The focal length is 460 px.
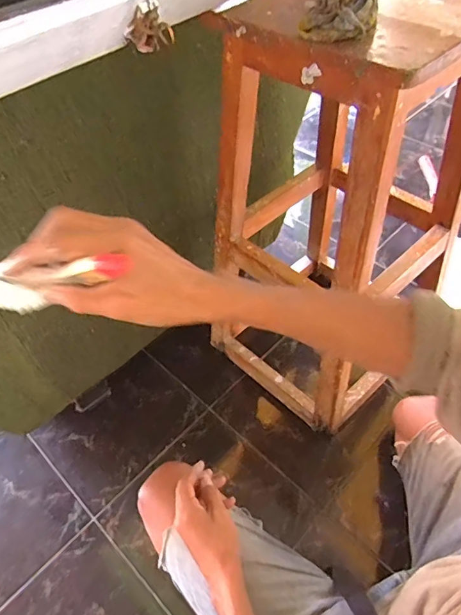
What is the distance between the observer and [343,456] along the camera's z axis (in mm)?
876

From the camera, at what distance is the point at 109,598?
77.0 cm

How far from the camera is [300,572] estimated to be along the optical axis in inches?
22.77

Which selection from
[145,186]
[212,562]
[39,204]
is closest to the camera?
[212,562]

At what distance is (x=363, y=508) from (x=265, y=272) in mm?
473

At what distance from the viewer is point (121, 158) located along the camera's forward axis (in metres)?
0.691

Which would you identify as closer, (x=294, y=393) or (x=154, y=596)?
(x=154, y=596)

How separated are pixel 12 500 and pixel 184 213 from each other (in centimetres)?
63.2

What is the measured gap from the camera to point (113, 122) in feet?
2.117

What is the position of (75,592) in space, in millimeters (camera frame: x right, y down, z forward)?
(-263, 483, 776)

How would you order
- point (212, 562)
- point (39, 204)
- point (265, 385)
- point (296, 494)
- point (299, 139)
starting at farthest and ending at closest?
point (299, 139), point (265, 385), point (296, 494), point (39, 204), point (212, 562)

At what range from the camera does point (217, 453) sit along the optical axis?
91.1 cm

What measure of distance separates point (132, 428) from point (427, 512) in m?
0.561

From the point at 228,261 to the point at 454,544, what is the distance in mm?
546

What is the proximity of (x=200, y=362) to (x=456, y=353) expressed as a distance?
729 mm

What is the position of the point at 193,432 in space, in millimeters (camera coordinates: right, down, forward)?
(-77, 255, 936)

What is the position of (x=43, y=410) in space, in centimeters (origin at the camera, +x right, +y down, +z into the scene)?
(-33.0, 18.2, 80.9)

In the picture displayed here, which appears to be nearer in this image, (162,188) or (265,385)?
(162,188)

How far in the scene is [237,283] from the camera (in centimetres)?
36.5

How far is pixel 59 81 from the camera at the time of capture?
1.822 ft

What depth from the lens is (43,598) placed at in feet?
2.537

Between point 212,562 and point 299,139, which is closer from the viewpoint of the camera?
point 212,562

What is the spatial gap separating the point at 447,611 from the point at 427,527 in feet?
0.774
